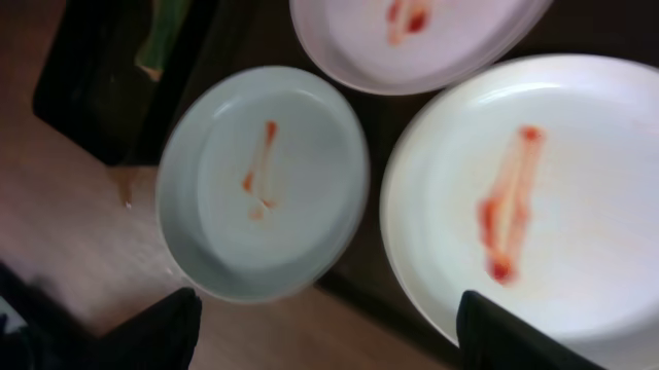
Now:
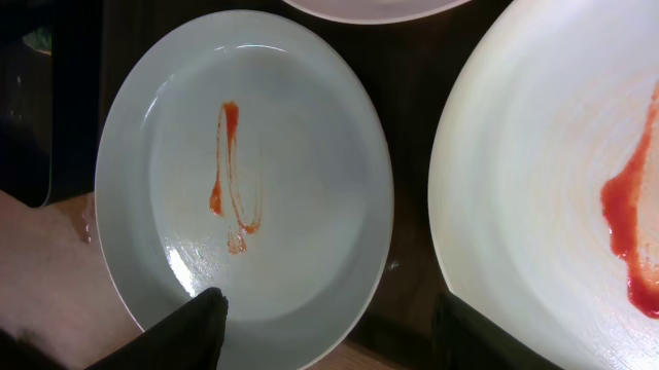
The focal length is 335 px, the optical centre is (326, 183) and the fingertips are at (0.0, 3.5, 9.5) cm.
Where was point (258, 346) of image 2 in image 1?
[258, 282]
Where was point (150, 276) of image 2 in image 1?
[187, 228]
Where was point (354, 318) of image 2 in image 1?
[324, 267]
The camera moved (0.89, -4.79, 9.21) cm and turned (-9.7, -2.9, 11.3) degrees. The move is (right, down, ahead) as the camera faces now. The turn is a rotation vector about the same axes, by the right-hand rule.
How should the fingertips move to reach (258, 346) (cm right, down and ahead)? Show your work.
Same point in image 1: (258, 282)
Lens distortion: small
With the camera's turn undone = (258, 282) rotated by (9.7, 2.9, -11.3) degrees = (292, 232)
Disparity in y = 232 − 346 = -114 px
Pixels from centre = 232 − 183 = 49 px
Depth = (focal length × move down − pixels from centre × move ahead) / disparity = (335 × (-4.79) − 49 × 9.21) / (-114) = (-1604.65 − 451.29) / (-114) = -2055.94 / (-114) = 18.0 cm
Right of the camera = (x − centre x) × depth / focal length = (258 − 326) × 18.0 / 335 = -3.7 cm
Down from the camera = (y − centre y) × depth / focal length = (346 − 183) × 18.0 / 335 = 8.8 cm
Offset = (right, down, depth) − fingertips = (-3.7, 8.8, 18.0) − (0.0, 3.5, 9.5) = (-3.7, 5.3, 8.5) cm
Is that point where the fingertips would close? no
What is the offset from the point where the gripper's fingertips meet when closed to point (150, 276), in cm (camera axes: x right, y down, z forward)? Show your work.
Same point in image 1: (187, 228)
Lens distortion: small
With the camera's turn undone = (187, 228) rotated by (9.7, 2.9, -11.3) degrees = (214, 195)
Disparity in y = 195 − 276 = -81 px
Pixels from centre = 195 − 183 = 12 px
Depth = (focal length × move down − pixels from centre × move ahead) / disparity = (335 × (-4.79) − 12 × 9.21) / (-81) = (-1604.65 − 110.52) / (-81) = -1715.17 / (-81) = 21.2 cm
Right of the camera = (x − centre x) × depth / focal length = (150 − 326) × 21.2 / 335 = -11.1 cm
Down from the camera = (y − centre y) × depth / focal length = (276 − 183) × 21.2 / 335 = 5.9 cm
Offset = (right, down, depth) − fingertips = (-11.1, 5.9, 21.2) − (0.0, 3.5, 9.5) = (-11.1, 2.4, 11.7) cm
Is that point where the fingertips would close? no
